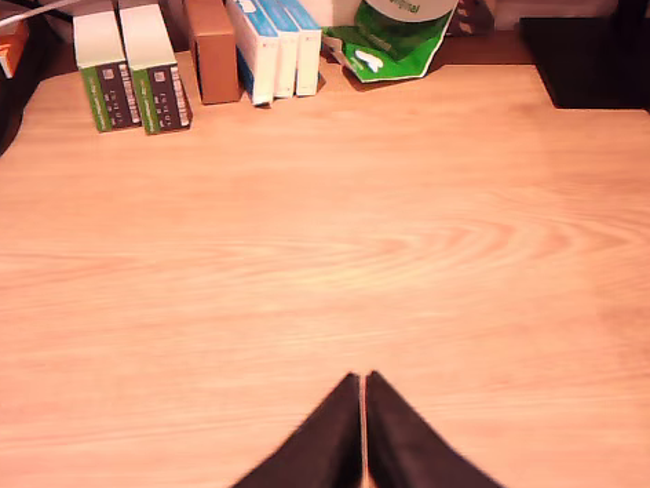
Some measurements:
For this image, determine the depth of the pale wooden desk @ (306, 248). In mm, please. 350 mm.
Judging by depth only, is point (32, 392) nearer to the viewer than point (153, 284)? Yes.
How far into the scene is point (212, 113), counting from the camera (mm)? 485 mm.
does point (322, 203) exceed 700 mm in distance from the camera No.
